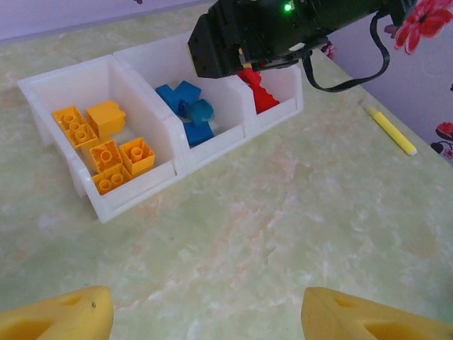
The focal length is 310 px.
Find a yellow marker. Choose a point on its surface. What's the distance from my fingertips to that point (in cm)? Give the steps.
Where the fingertips would meet: pixel (207, 282), depth ~ 9.5 cm
Yellow marker: pixel (391, 129), depth ~ 55.6 cm
Ahead = object depth - fingertip depth = 55.6 - 9.5 = 46.1 cm
Right of the fingertips ~ 34.2 cm
Down from the fingertips ~ -13.6 cm
Distance = sqrt(ahead**2 + right**2 + down**2) = sqrt(46.1**2 + 34.2**2 + (-13.6)**2) = 59.0 cm
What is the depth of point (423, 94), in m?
0.58
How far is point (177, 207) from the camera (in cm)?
39.3
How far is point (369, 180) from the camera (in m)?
0.49
